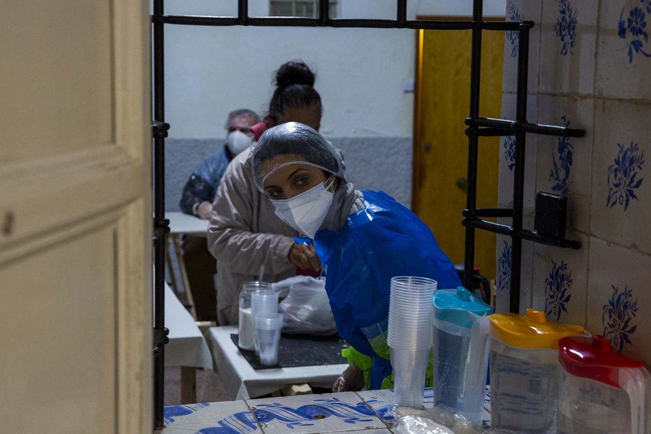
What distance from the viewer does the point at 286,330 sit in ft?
8.09

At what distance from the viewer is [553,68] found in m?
1.22

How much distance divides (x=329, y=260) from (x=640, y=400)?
3.45ft

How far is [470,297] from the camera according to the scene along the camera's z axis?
127 cm

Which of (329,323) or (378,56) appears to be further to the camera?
(378,56)

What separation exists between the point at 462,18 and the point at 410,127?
0.86 meters

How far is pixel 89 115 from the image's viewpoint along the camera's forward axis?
0.60 meters

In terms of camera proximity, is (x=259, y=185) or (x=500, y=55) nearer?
(x=259, y=185)

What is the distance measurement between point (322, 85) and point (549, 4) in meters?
4.33

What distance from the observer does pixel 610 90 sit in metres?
1.07

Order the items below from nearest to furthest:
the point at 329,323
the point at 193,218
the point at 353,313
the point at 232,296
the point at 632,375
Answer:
the point at 632,375, the point at 353,313, the point at 329,323, the point at 232,296, the point at 193,218

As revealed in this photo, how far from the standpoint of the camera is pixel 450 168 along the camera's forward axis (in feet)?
18.3

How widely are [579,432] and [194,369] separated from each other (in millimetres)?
1758

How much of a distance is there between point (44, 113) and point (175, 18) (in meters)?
0.70

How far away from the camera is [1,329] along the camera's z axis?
0.49m

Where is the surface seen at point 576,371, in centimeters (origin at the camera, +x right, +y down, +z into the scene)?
(33, 20, 100)

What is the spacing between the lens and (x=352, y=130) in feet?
18.3

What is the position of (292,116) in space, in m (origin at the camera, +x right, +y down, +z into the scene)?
(-0.12, -0.37, 2.83)

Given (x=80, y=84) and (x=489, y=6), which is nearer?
(x=80, y=84)

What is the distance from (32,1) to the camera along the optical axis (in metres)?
0.51

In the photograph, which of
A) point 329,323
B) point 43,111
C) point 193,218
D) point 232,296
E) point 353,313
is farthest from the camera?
point 193,218

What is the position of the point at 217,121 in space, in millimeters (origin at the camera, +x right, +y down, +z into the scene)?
(-764, -680, 5428)

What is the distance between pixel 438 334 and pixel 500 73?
4.13 m
